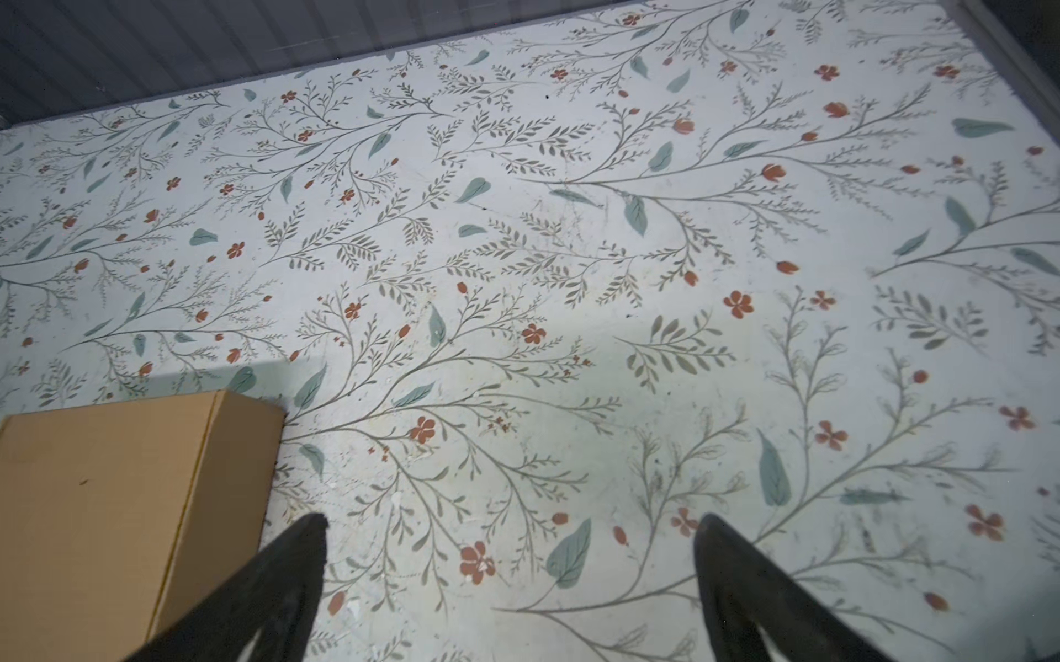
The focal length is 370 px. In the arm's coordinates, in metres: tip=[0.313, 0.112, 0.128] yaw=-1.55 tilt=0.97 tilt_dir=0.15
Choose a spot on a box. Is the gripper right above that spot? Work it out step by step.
Box: pixel (134, 486)
Going straight down, the gripper lands at: (555, 538)
Error right in the picture ≈ -0.219 m
Error up in the picture ≈ 0.020 m
Picture right, in the arm's axes = (cos(yaw), sin(yaw)) = (cos(-1.55), sin(-1.55)) = (0.021, -1.000)
Picture up, in the arm's axes = (-sin(yaw), cos(yaw)) = (1.000, 0.021)
Move = error right * picture right + error up * picture up = -0.219 * (0.021, -1.000) + 0.020 * (1.000, 0.021) = (0.015, 0.219) m
Target = tip + move = (0.313, 0.112) + (0.015, 0.219) = (0.328, 0.331) m
Length of the move = sqrt(0.015^2 + 0.219^2) = 0.220 m
Lined up (within 0.02 m)? 0.220 >= 0.02, so no
